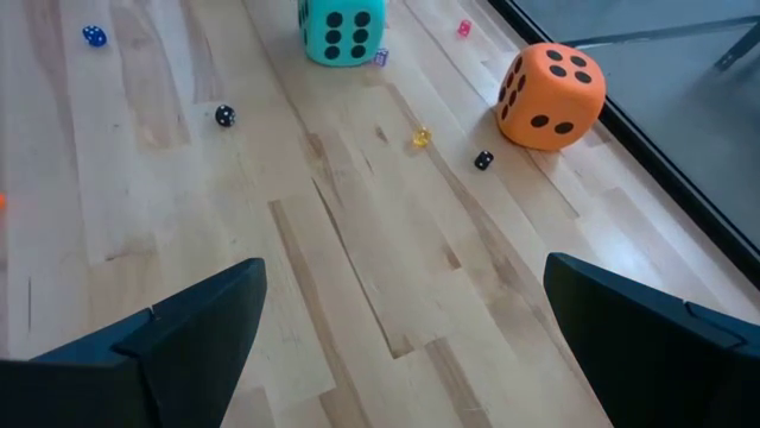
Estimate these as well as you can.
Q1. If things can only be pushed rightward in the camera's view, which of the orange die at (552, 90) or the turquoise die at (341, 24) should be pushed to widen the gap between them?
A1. the orange die

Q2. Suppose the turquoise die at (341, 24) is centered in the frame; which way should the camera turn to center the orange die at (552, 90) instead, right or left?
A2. right

